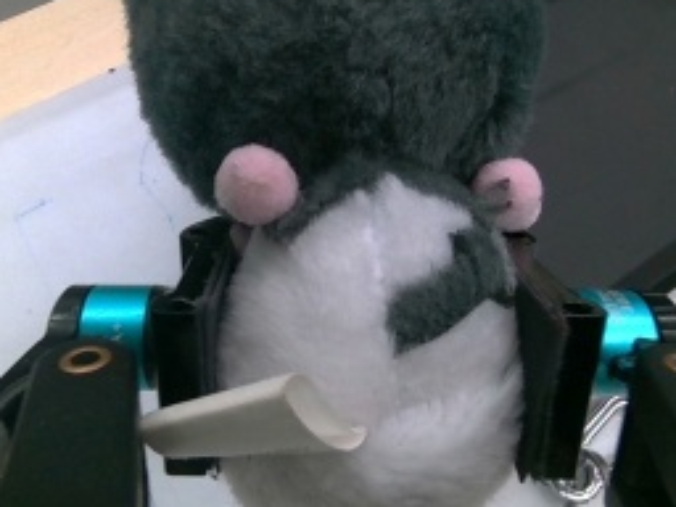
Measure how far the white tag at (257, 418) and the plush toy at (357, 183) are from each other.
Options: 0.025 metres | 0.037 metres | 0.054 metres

0.037 metres

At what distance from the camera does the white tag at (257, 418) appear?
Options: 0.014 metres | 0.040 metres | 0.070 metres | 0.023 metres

0.070 metres

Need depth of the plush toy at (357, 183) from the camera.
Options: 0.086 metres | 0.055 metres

0.086 metres

